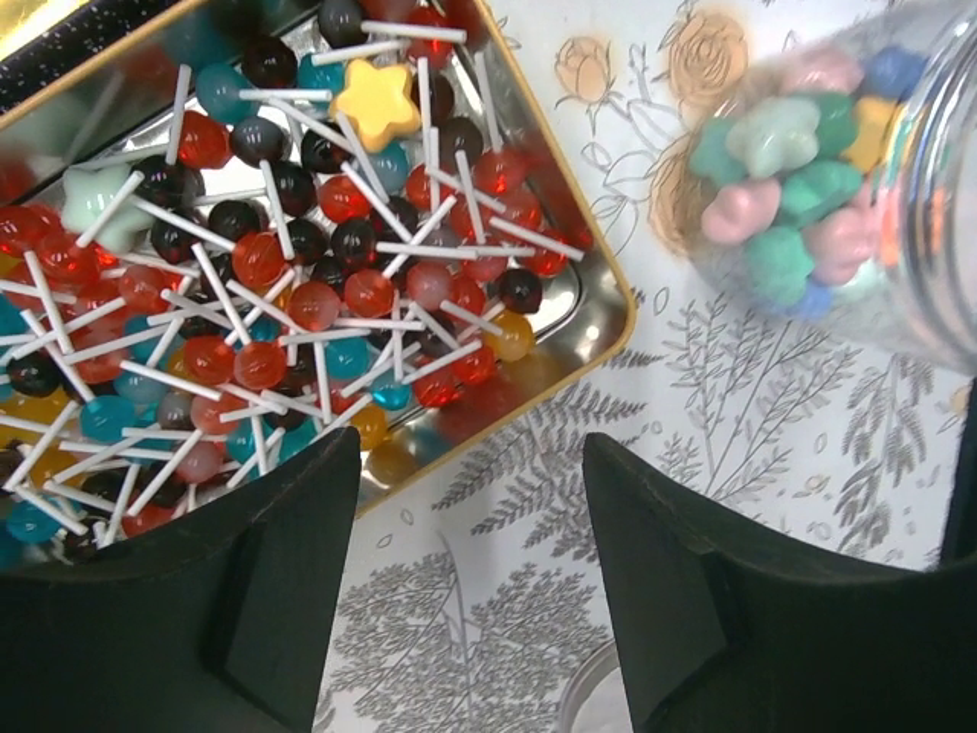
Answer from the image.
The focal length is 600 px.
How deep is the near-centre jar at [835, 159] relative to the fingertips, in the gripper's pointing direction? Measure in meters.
0.072 m.
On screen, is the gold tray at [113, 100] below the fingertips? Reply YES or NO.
NO.
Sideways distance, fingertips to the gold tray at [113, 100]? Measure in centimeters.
8.4 cm to the left.
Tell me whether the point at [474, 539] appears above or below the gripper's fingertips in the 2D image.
Below.
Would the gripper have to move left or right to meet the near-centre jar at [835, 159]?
Right.
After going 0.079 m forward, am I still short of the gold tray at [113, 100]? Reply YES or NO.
NO.
